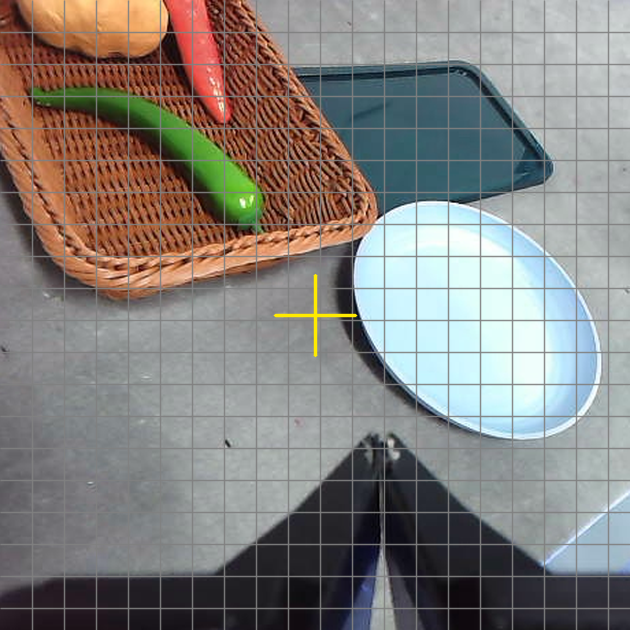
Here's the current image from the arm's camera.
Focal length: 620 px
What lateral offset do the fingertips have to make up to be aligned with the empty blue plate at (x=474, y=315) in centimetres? About 7.0 cm to the right, I think.
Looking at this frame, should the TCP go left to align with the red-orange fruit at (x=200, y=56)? yep
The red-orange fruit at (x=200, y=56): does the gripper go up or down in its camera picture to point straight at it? Nudge it up.
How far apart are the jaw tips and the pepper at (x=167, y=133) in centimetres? It measures 32.8 cm.
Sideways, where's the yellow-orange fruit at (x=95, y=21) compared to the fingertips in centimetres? 18.4 cm to the left to line up with the yellow-orange fruit at (x=95, y=21).
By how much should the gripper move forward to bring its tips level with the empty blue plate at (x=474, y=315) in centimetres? Around 32.9 cm forward.
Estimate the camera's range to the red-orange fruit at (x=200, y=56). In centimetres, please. It's about 43.8 cm away.
